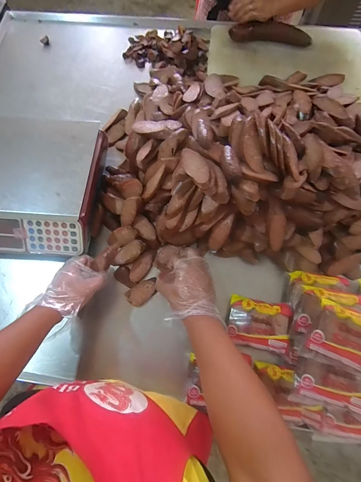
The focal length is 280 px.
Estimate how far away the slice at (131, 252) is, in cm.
65.1
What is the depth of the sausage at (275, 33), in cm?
80.4
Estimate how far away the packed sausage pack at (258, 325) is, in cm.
58.1
